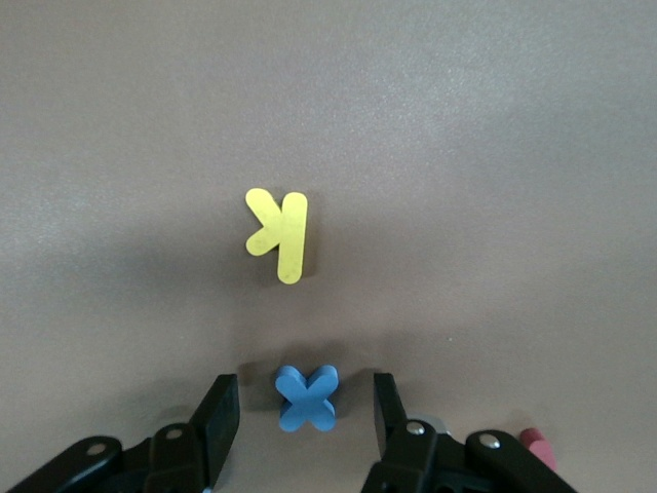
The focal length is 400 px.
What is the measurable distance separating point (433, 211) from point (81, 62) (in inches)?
5.45

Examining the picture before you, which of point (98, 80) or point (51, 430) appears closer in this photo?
point (98, 80)

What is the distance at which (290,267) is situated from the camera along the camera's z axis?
5.68 inches

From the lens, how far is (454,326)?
15.6cm

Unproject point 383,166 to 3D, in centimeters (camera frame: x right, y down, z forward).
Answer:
(1.9, -3.0, 14.6)

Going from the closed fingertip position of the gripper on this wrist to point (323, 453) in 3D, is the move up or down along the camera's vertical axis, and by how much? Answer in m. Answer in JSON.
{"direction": "down", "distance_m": 0.026}

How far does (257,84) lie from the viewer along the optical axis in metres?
0.142

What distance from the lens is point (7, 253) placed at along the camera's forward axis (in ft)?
0.499

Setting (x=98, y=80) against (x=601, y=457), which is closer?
(x=98, y=80)

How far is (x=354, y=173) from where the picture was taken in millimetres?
147

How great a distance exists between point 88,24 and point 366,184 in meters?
0.114

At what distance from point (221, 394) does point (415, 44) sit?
14.1 centimetres

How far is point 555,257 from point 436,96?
0.076 m

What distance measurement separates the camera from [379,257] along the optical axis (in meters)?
0.152

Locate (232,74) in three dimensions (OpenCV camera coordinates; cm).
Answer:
(-3.5, -6.2, 14.1)

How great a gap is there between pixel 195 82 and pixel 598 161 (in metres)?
0.150

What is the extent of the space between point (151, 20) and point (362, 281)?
0.397ft

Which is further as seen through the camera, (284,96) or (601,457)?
(601,457)

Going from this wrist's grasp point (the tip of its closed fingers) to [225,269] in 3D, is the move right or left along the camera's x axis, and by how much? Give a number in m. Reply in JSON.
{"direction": "left", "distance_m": 0.030}

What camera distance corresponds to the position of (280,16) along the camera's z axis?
0.454ft

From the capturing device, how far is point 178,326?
15.6 cm

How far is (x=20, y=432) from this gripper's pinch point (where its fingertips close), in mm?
120

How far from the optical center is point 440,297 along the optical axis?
0.505 feet

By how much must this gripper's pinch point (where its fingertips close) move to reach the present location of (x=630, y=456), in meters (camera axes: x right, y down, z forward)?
(0.136, 0.027, 0.000)

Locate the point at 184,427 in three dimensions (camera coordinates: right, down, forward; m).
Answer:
(-0.043, 0.053, 0.116)
